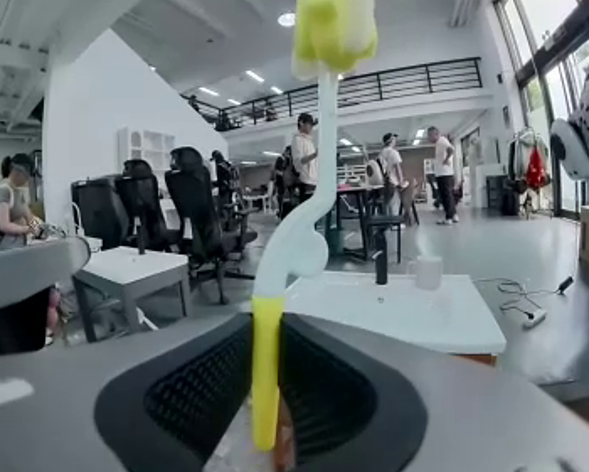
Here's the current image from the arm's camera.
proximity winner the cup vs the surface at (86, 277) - The cup.
